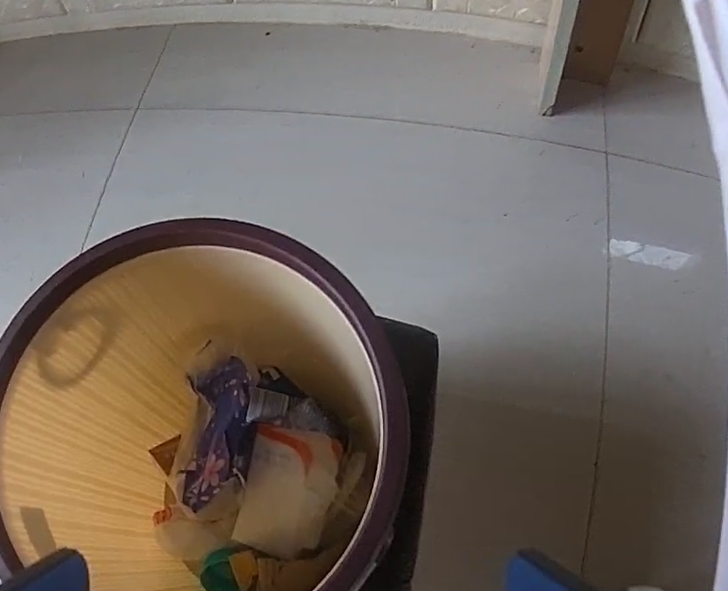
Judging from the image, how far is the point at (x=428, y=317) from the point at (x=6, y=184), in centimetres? 76.6 cm
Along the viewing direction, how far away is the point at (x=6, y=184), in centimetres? 101.7 cm
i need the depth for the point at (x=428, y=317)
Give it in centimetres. 86.2 cm
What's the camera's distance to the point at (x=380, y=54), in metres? 1.060 m
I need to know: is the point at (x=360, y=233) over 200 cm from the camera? No
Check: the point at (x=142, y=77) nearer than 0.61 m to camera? No
